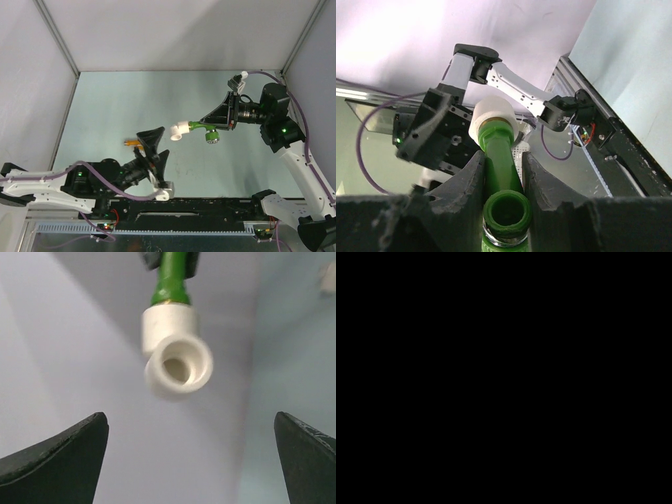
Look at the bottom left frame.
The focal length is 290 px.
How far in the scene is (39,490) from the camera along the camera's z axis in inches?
3.38

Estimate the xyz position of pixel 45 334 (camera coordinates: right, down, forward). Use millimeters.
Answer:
(-302, -107, 736)

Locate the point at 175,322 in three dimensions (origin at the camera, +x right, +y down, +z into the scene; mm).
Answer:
(5, -33, 174)

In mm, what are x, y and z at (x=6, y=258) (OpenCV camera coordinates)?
(-388, -288, 729)

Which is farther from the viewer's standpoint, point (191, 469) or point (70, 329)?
point (191, 469)

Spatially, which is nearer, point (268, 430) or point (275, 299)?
point (268, 430)

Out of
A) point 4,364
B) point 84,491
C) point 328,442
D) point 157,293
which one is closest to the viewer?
point 328,442

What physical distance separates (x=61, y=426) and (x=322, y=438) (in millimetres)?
708

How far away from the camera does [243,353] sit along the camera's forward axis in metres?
0.879

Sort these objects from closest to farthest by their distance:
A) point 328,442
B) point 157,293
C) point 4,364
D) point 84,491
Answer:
point 328,442 < point 84,491 < point 157,293 < point 4,364

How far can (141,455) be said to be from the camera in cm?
78.6

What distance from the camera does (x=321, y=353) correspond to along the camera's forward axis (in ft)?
1.842

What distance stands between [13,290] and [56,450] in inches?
29.58

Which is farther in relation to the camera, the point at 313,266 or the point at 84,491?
the point at 313,266

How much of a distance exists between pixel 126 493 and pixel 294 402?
49.3 cm

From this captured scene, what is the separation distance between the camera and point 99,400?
765 mm

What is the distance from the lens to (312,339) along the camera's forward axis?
0.600m

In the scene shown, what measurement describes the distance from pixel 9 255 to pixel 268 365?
710mm

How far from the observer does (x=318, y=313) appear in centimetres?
58.7

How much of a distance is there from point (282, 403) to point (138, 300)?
473mm

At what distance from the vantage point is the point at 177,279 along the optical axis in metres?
0.191

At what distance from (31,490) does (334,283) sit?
0.614 m

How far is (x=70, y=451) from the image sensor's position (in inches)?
4.20
